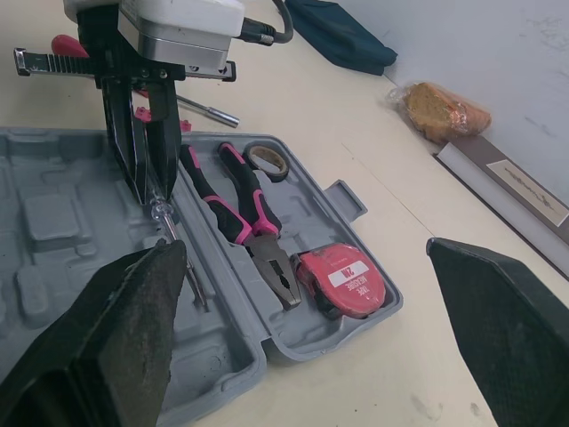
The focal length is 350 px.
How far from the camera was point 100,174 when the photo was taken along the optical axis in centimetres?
22.8

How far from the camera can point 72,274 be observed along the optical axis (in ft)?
0.585

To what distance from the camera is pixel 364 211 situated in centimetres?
31.8

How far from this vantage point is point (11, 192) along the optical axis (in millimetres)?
194

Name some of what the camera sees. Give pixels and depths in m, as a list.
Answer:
- red round tape measure (348, 281): 0.245 m

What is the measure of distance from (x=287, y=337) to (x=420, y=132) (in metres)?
0.526

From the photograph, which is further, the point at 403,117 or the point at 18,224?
the point at 403,117

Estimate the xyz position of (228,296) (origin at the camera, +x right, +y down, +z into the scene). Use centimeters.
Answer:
(-3.4, 4.9, 20.1)

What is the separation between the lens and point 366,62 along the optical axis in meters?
0.704

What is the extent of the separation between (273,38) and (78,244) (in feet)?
0.514

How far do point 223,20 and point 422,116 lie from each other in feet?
1.741

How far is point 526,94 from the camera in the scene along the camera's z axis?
623 mm

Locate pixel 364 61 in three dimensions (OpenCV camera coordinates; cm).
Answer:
(15.7, -30.4, 69.8)

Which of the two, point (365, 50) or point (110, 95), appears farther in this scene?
point (365, 50)

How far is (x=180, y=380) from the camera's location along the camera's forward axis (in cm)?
16.4

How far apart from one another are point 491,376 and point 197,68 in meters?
0.162

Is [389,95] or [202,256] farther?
[389,95]

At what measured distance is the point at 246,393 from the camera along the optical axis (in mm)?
185
